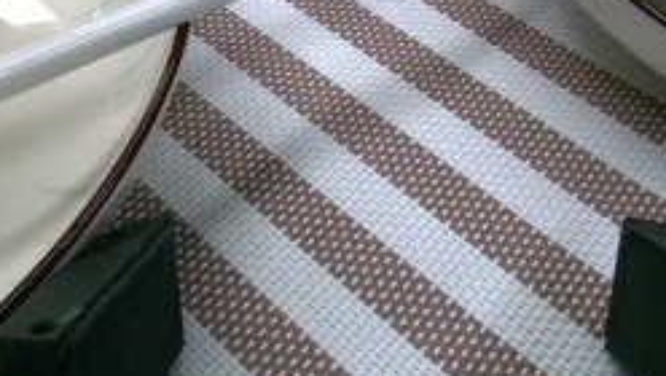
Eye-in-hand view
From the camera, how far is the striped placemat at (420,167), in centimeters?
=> 12 centimeters.
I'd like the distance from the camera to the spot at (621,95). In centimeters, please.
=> 13 centimeters.
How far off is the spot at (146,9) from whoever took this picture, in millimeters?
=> 92 millimeters.
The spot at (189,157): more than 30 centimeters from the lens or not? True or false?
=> False.
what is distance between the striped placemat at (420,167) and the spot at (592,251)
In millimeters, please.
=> 36 millimeters.
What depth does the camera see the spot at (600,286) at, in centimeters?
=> 10 centimeters.
